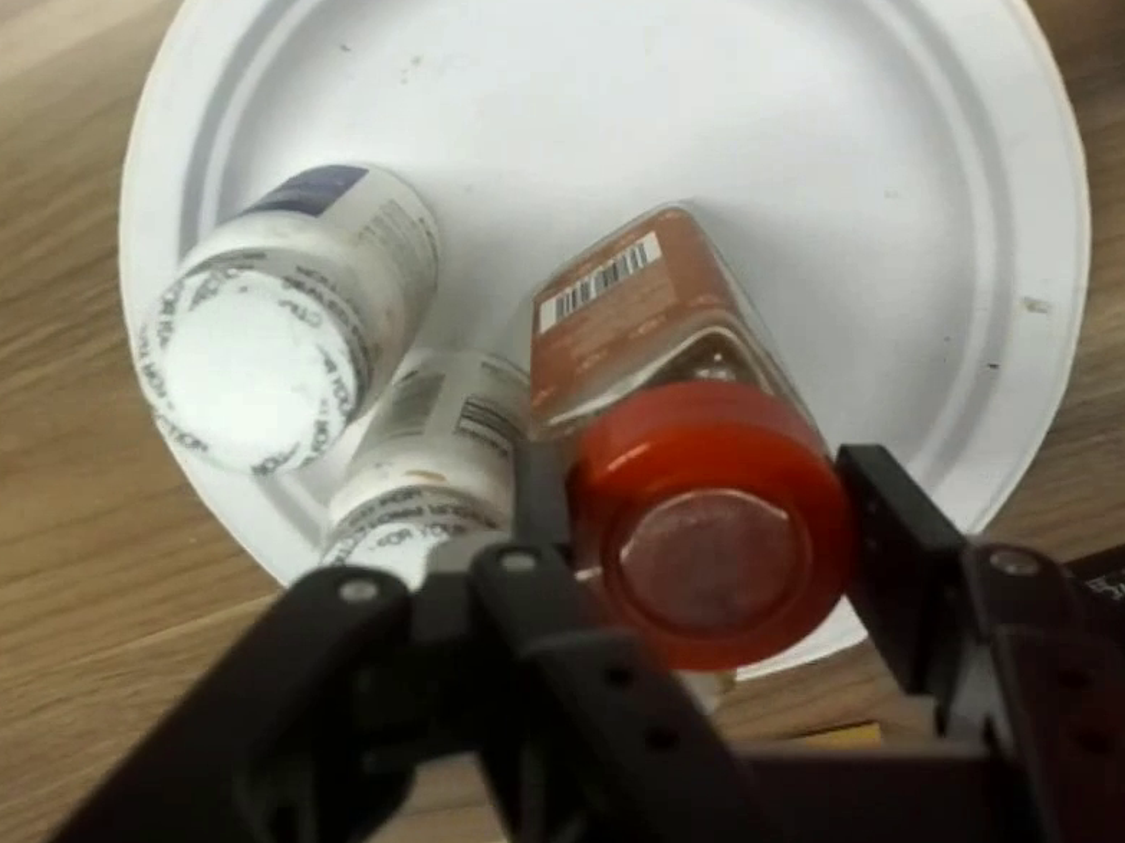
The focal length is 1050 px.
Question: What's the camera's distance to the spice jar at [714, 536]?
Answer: ~14.8cm

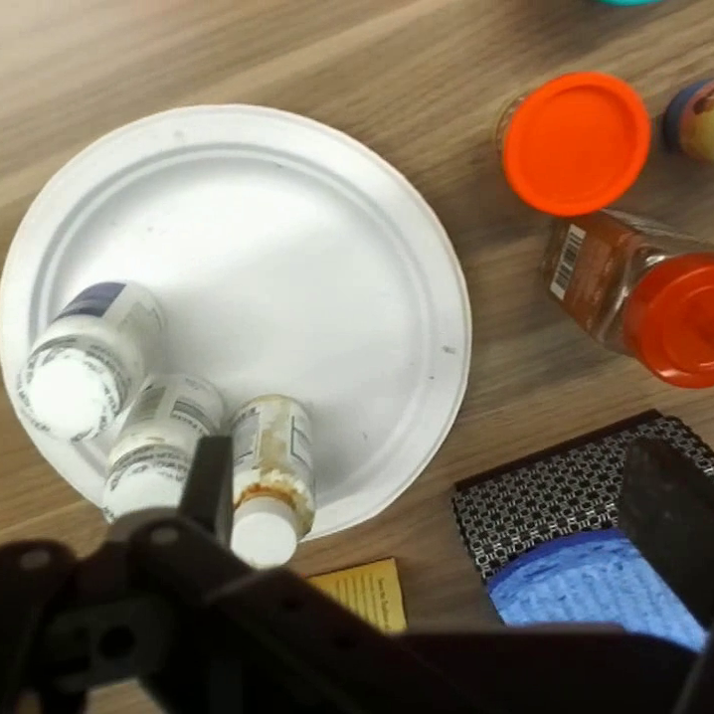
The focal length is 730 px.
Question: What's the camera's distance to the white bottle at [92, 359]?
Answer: ~27.3cm

